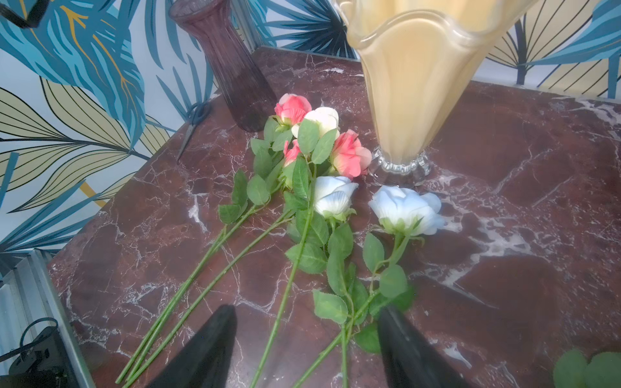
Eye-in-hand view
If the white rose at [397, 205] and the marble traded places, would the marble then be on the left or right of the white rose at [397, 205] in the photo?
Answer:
Left.
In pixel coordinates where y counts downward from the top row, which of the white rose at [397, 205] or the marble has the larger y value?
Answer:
The marble.
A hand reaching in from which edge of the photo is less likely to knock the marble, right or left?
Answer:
Left.
